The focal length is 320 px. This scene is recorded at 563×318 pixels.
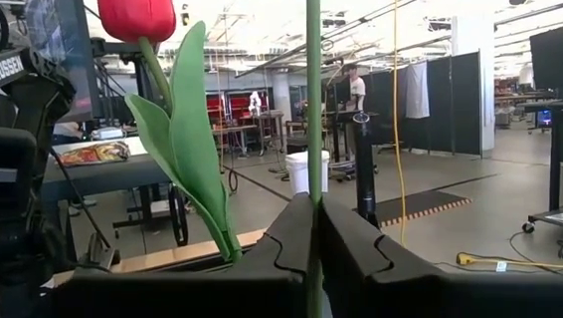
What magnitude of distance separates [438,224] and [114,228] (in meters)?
2.944

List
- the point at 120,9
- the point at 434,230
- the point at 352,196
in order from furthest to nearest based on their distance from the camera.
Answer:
1. the point at 352,196
2. the point at 434,230
3. the point at 120,9

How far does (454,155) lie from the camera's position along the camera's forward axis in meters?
5.138

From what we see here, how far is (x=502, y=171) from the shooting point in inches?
158.14

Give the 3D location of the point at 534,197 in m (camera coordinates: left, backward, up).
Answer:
(-2.474, -3.076, -0.380)

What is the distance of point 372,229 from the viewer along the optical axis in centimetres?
7.6

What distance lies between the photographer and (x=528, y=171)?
3.959 metres

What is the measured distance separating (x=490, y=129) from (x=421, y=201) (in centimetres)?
252.9

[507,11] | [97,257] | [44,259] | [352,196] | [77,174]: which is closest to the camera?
[44,259]

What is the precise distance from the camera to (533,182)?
11.512ft

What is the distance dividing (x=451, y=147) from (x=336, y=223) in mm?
5771

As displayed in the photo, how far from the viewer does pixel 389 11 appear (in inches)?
189.90

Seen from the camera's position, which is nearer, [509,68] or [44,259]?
[44,259]

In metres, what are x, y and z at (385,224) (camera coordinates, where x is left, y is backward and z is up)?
(-0.908, -2.793, -0.573)

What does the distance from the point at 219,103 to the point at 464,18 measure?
13.079 feet

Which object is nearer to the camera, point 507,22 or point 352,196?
point 352,196

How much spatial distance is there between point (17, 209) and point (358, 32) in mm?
5422

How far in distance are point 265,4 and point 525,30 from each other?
12.699 feet

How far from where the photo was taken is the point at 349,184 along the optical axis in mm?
3992

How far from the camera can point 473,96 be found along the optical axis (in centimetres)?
477.0

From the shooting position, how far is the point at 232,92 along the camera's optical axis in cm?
526.5

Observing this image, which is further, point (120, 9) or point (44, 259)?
point (44, 259)

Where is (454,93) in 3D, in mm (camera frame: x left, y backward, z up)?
(-2728, -4986, 1037)
